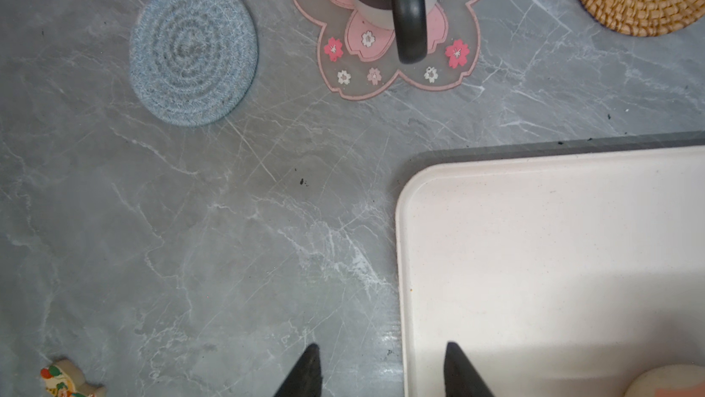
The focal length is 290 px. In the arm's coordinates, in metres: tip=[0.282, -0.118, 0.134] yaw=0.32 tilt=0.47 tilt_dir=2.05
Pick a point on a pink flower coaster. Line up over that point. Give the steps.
Pink flower coaster: pixel (357, 54)
Going straight down, the gripper lands at: (393, 269)
Gap right in the image: about -0.026 m
Gap up in the image: about 0.151 m
Image right, in the arm's axes = (cos(yaw), sin(yaw)) = (cos(0.32), sin(0.32)) = (0.949, 0.315)
Image up, in the arm's axes = (-sin(yaw), cos(yaw)) = (-0.315, 0.949)
Move = gap right * image right + gap up * image up = -0.026 * (0.949, 0.315) + 0.151 * (-0.315, 0.949) = (-0.072, 0.135) m
Goal = tip + move = (0.282, -0.118) + (-0.072, 0.135) = (0.210, 0.017) m
Distance to move = sqrt((-0.072)^2 + 0.135^2) = 0.153 m
Lined up before the move (within 0.02 m)? 0.153 >= 0.02, so no
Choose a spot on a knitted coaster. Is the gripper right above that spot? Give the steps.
Knitted coaster: pixel (193, 41)
Going straight down, the gripper lands at: (393, 269)
Gap right in the image: about -0.154 m
Gap up in the image: about 0.165 m
Image right, in the arm's axes = (cos(yaw), sin(yaw)) = (cos(0.32), sin(0.32)) = (0.949, 0.315)
Image up, in the arm's axes = (-sin(yaw), cos(yaw)) = (-0.315, 0.949)
Move = gap right * image right + gap up * image up = -0.154 * (0.949, 0.315) + 0.165 * (-0.315, 0.949) = (-0.198, 0.108) m
Goal = tip + move = (0.282, -0.118) + (-0.198, 0.108) = (0.084, -0.010) m
Distance to move = sqrt((-0.198)^2 + 0.108^2) = 0.226 m
Lined up (within 0.02 m)? 0.226 >= 0.02, so no
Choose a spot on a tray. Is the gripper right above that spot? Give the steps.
Tray: pixel (592, 268)
Going straight down, the gripper lands at: (393, 269)
Gap right in the image: about 0.140 m
Gap up in the image: about 0.003 m
Image right, in the arm's axes = (cos(yaw), sin(yaw)) = (cos(0.32), sin(0.32)) = (0.949, 0.315)
Image up, in the arm's axes = (-sin(yaw), cos(yaw)) = (-0.315, 0.949)
Move = gap right * image right + gap up * image up = 0.140 * (0.949, 0.315) + 0.003 * (-0.315, 0.949) = (0.132, 0.047) m
Goal = tip + move = (0.282, -0.118) + (0.132, 0.047) = (0.414, -0.071) m
Distance to move = sqrt(0.132^2 + 0.047^2) = 0.140 m
Lined up (within 0.02 m)? 0.140 >= 0.02, so no
